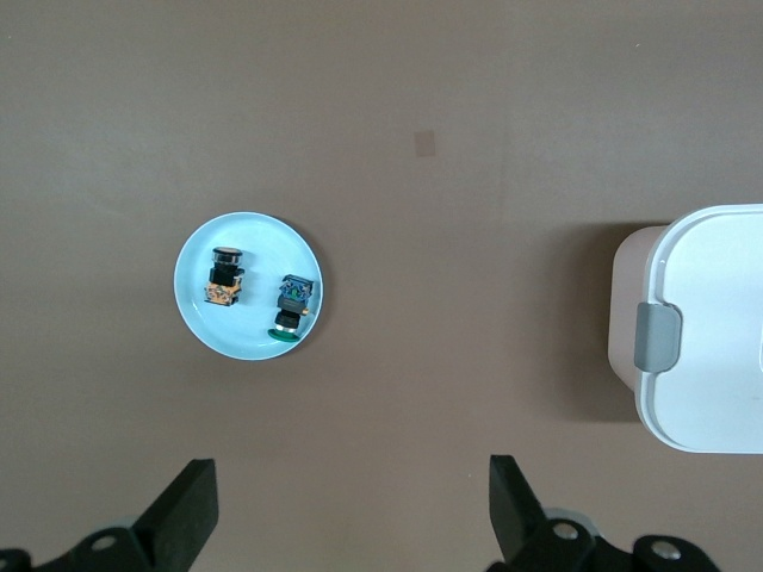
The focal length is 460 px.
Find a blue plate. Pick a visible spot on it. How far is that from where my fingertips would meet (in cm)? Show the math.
Where the fingertips would meet: at (356, 465), depth ~ 16.4 cm
Blue plate: at (234, 330), depth ~ 59.3 cm
Ahead = object depth - fingertip depth = 59.3 - 16.4 = 42.9 cm
Right of the fingertips ~ -18.4 cm
Down from the fingertips ~ -1.1 cm
Total distance = sqrt(ahead**2 + right**2 + down**2) = sqrt(42.9**2 + (-18.4)**2 + (-1.1)**2) = 46.7 cm
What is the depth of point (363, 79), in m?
0.536
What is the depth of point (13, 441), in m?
0.634
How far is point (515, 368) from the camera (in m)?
0.590
